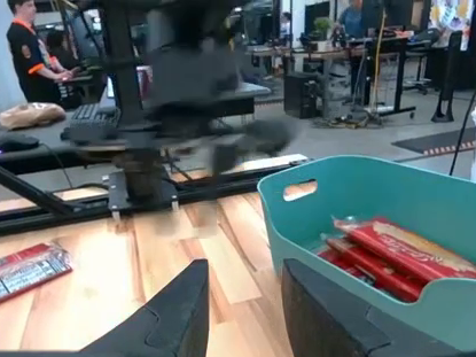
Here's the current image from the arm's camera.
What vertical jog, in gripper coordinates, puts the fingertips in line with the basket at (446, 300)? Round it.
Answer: Shift 10 centimeters down.
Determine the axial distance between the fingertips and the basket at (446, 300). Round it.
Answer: Approx. 13 centimeters.
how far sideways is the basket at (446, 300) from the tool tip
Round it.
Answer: My estimate is 16 centimeters right.
